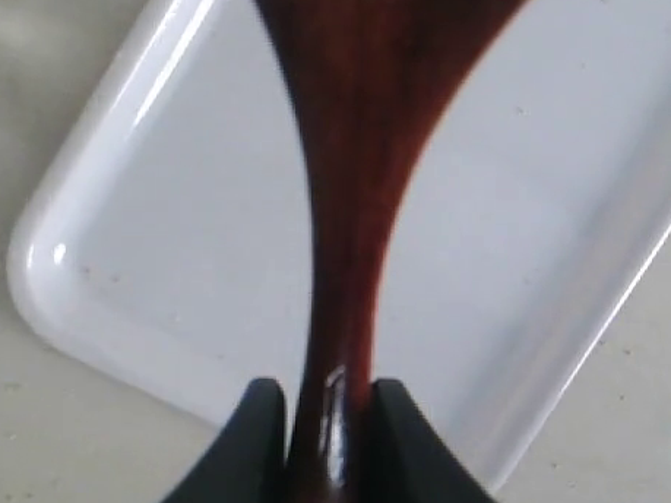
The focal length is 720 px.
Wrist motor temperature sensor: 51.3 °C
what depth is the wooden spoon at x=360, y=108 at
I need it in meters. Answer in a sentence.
The range from the camera to the wooden spoon at x=360, y=108 is 0.088 m.
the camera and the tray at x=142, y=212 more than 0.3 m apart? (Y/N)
N
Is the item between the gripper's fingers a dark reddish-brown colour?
Yes, it is a dark reddish brown.
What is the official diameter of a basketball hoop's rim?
18 inches (about 46 cm)
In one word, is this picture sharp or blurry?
Blurry
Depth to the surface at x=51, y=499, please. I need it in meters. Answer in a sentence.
The surface at x=51, y=499 sits 0.248 m from the camera.
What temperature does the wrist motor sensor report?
51.3 °C
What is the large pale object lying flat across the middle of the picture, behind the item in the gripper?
It is a white tray with rounded corners.
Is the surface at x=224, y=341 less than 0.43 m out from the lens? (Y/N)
Y
